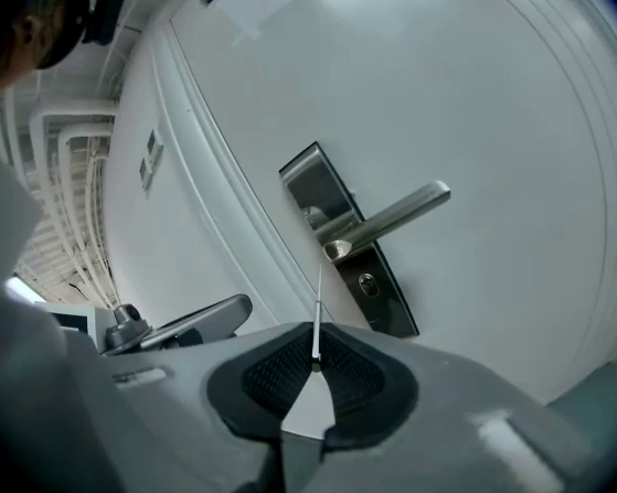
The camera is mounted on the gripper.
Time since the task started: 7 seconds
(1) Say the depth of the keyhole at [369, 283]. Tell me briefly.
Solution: 21.7 cm, roughly.
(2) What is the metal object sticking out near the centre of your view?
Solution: A door handle
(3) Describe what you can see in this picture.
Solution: A gripper is in front of a closed white door with a metal lever handle on a dark plate, with white pipes and switches on the wall to the left.
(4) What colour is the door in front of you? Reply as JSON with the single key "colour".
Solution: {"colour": "white"}
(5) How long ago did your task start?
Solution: 7 seconds ago
